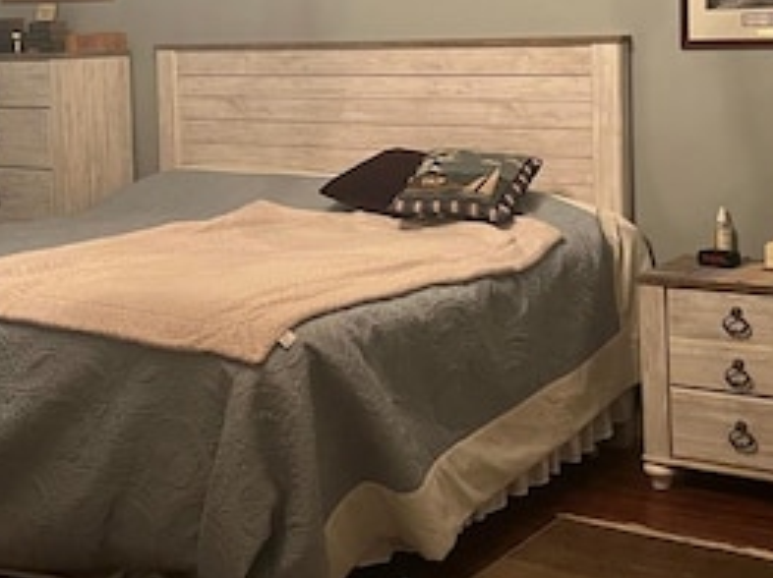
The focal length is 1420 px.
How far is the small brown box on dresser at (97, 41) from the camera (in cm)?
521.9
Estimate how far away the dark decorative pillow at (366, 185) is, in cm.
427.0
